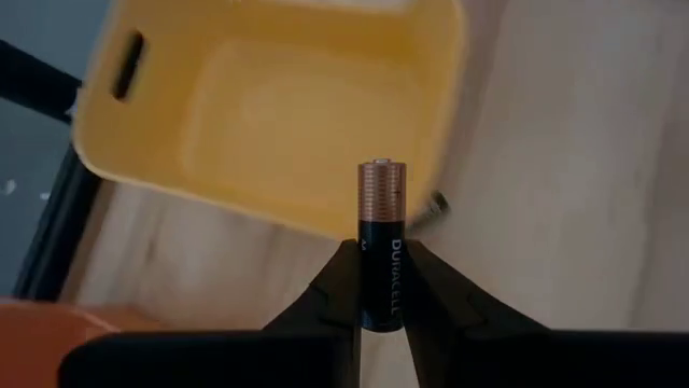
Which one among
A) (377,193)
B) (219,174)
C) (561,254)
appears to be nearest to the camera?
(377,193)

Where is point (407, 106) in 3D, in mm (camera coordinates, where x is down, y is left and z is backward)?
(-65, -43, -247)

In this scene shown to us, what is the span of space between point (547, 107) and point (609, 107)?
0.037 meters

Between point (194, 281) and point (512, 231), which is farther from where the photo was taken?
point (194, 281)

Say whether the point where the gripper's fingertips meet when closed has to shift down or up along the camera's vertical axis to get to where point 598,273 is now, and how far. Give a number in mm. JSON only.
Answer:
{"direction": "down", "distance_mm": 27}

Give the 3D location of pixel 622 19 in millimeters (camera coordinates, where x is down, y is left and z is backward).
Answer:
(-117, -183, -229)

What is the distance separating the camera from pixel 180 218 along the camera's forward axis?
0.267m

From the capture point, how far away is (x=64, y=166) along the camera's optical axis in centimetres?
27.4

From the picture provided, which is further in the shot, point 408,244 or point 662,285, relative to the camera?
point 662,285

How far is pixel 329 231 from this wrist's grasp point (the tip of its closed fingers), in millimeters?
67

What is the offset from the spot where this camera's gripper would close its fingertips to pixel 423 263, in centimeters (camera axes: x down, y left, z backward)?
(-0.3, -0.9, 2.3)

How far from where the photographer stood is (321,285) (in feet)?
0.243

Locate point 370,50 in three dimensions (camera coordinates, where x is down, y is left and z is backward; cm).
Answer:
(-10.4, -1.7, -24.5)

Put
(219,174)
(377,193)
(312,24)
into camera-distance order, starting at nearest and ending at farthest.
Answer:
(377,193), (312,24), (219,174)

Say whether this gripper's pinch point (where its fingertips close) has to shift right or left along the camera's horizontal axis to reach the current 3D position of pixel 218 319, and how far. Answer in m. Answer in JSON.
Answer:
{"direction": "left", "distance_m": 0.103}

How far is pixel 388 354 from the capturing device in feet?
0.738

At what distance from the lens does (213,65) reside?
10.94 inches

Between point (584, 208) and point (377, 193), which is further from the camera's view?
point (584, 208)

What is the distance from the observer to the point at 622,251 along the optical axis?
20.9 centimetres

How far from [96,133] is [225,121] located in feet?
0.287

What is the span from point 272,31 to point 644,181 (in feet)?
0.882

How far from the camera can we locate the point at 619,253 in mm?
209

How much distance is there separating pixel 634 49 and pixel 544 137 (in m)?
0.081

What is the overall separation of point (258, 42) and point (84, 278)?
0.764ft

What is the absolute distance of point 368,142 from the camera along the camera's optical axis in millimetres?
248

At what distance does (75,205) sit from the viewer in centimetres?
27.3

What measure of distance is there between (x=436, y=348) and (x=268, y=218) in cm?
12.2
